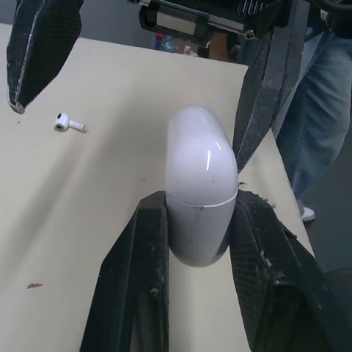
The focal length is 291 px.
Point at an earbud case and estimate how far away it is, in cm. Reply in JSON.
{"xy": [200, 164], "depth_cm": 7.5}
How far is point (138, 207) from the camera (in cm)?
7.9
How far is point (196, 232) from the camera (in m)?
0.080
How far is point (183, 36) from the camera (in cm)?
12.7
